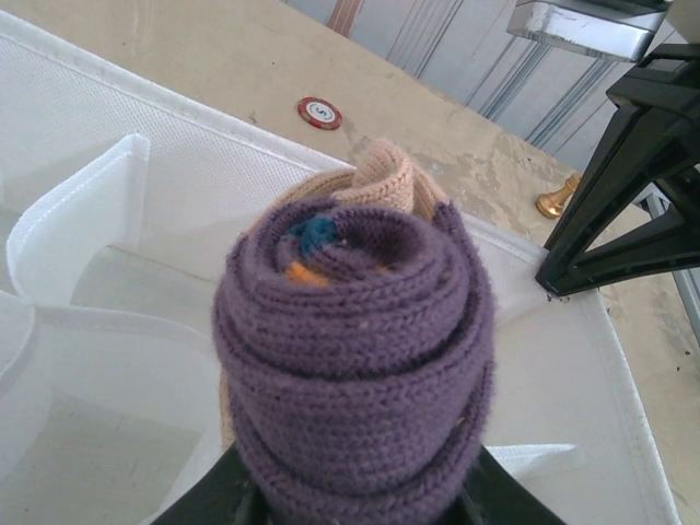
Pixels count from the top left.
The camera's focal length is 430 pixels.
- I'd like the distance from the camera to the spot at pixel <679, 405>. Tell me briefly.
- Close to 33.6 cm.
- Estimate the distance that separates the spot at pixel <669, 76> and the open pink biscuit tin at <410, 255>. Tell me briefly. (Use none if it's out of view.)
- none
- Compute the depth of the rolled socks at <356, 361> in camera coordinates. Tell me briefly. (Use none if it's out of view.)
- Somewhere near 5.3 cm.
